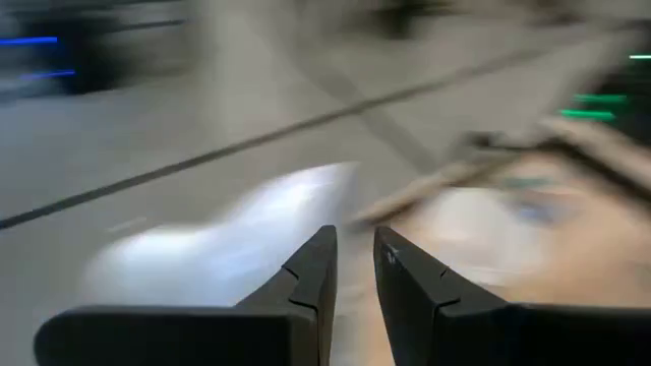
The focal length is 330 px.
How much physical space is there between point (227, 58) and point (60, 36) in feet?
3.818

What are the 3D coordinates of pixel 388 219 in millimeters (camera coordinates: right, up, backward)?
(109, -60, -593)

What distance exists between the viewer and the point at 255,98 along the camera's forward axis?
2.491 meters

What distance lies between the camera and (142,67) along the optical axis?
2.718m

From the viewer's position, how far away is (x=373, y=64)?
9.622ft

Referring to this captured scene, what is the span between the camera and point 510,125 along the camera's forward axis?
2386 millimetres

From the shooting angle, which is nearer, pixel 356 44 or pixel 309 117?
pixel 309 117

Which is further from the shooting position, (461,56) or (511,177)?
(461,56)

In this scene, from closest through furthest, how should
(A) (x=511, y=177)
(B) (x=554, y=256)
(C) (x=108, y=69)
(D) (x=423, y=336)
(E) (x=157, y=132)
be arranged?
(D) (x=423, y=336)
(B) (x=554, y=256)
(A) (x=511, y=177)
(E) (x=157, y=132)
(C) (x=108, y=69)

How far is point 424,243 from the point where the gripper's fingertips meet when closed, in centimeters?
49.0

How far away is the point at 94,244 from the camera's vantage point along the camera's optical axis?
1558 millimetres

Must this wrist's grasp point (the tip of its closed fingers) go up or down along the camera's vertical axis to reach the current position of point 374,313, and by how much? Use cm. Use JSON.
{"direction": "down", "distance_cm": 16.9}

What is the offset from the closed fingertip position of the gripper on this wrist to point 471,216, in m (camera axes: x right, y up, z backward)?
(0.227, -0.031, -0.430)

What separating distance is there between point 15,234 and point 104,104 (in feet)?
3.701

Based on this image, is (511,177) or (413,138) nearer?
(511,177)

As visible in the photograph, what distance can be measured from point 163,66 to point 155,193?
1.484 metres

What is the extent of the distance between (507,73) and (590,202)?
2732mm

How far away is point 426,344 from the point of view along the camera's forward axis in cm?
6.4

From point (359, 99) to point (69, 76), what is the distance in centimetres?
209.9

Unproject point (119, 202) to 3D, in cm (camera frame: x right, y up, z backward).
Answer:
(-110.7, -9.1, -173.9)

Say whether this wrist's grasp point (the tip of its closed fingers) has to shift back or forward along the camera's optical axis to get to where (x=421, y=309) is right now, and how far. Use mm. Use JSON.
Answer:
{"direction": "back", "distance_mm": 44}

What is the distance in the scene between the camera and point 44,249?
5.020 feet

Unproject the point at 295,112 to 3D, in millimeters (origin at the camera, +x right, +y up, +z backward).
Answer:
(-231, 531, -2383)

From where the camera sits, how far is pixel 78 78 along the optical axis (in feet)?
7.775

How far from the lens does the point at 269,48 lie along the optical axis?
3.048m

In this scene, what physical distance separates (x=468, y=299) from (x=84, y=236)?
6.426 feet

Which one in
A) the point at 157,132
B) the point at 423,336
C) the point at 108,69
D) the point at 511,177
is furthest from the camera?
the point at 108,69
